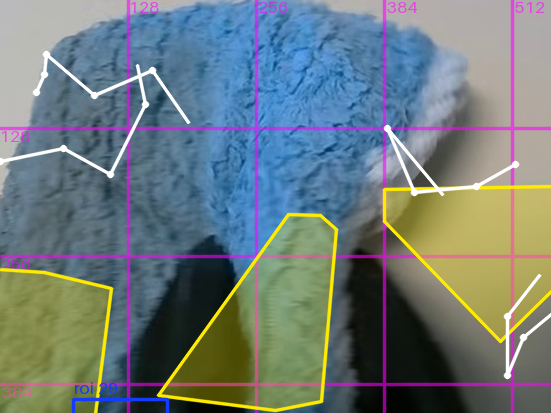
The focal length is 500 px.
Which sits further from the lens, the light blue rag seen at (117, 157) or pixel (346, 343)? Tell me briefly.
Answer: The light blue rag seen at (117, 157).
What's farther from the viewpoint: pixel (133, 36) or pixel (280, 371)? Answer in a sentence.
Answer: Pixel (133, 36) is the farther one.
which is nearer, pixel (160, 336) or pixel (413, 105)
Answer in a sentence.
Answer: Pixel (160, 336) is closer.
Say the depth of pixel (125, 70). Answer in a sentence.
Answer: The depth is 129 mm.
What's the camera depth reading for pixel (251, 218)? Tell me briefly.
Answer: Approximately 102 mm.
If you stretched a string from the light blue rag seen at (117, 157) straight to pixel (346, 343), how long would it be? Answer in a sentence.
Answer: I get 71 mm.
